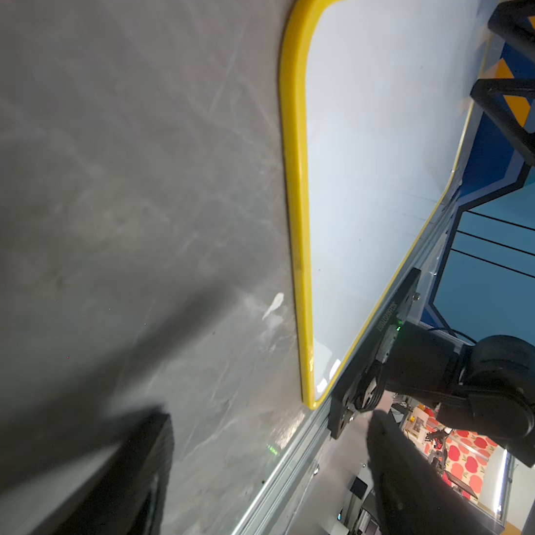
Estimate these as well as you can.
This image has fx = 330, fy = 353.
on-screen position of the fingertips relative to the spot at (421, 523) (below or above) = above
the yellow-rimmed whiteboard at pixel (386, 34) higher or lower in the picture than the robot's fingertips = higher
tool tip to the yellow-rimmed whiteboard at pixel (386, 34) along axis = 0.08 meters
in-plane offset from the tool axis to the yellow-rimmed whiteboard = right: 0.04 meters, up: 0.10 meters
